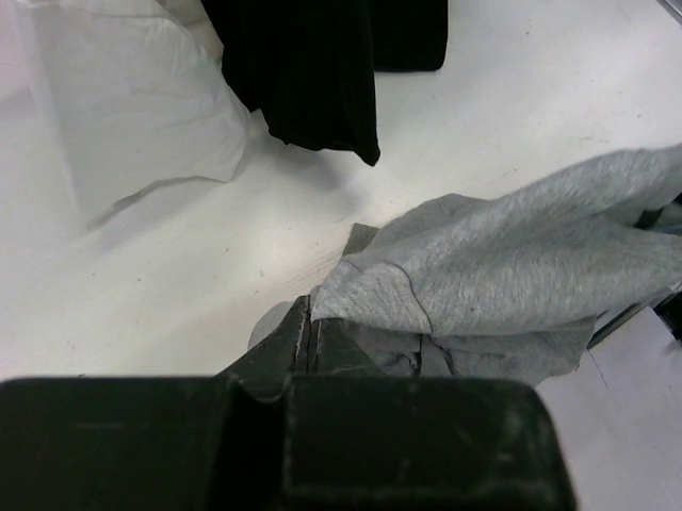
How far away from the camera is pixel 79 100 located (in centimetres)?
28.6

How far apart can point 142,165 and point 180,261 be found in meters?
0.11

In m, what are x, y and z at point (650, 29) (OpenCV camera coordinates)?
(0.423, -0.307, 0.552)

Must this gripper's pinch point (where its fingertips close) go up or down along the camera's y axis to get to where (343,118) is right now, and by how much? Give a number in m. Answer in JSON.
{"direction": "up", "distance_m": 0.138}

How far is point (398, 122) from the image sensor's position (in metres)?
0.50

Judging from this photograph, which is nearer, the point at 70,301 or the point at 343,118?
the point at 343,118

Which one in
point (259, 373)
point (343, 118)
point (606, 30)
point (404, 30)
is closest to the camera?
point (259, 373)

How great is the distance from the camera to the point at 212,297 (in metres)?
0.43

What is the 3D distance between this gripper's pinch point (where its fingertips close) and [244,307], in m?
0.30

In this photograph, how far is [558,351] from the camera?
0.39 m

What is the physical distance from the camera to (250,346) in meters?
0.42

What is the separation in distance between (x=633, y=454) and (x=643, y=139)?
363 millimetres

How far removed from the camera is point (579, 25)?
0.55 meters

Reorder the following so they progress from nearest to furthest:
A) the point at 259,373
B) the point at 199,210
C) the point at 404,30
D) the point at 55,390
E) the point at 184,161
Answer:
1. the point at 55,390
2. the point at 259,373
3. the point at 184,161
4. the point at 199,210
5. the point at 404,30

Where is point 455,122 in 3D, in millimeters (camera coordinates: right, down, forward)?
(147, -164, 501)

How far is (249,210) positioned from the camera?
460mm

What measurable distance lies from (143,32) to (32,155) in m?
0.29

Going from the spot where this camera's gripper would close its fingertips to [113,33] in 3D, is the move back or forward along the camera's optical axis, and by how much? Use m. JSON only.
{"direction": "forward", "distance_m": 0.109}

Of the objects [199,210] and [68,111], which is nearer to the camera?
[68,111]

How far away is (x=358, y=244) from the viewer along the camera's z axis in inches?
17.44

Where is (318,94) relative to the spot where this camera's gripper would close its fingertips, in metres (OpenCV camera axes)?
(-0.007, -0.158, 0.206)

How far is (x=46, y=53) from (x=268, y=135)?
0.844 feet

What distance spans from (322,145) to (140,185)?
7.24 inches

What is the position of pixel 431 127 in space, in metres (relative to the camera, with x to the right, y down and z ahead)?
(0.117, -0.158, 0.498)

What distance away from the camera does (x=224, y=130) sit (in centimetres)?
40.3

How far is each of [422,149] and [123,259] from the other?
35.4 centimetres
